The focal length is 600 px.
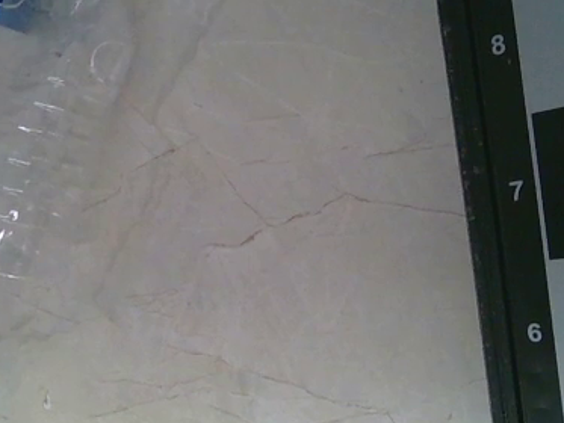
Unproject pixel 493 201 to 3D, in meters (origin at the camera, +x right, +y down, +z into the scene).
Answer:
(0.058, -0.002, 0.167)

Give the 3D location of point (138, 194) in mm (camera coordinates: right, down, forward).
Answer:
(-67, -8, 274)

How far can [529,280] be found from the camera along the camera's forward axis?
164 mm

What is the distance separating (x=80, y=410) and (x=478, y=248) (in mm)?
228

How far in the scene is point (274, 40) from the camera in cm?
24.0

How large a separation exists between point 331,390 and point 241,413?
0.152 ft

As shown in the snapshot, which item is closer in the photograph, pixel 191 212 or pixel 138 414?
pixel 191 212

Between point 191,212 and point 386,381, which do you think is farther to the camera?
point 191,212

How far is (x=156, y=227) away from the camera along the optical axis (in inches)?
10.68

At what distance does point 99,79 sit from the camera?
0.276 metres

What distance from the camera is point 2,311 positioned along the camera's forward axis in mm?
322

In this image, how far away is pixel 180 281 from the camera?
26.7 centimetres

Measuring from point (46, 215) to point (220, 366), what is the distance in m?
0.103

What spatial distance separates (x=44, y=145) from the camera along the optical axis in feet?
0.868

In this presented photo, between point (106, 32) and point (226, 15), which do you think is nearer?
point (226, 15)

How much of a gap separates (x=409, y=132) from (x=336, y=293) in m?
0.067

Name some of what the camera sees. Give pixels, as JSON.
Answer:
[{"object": "clear capped bottle", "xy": [61, 98]}]

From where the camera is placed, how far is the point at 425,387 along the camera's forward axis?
220mm
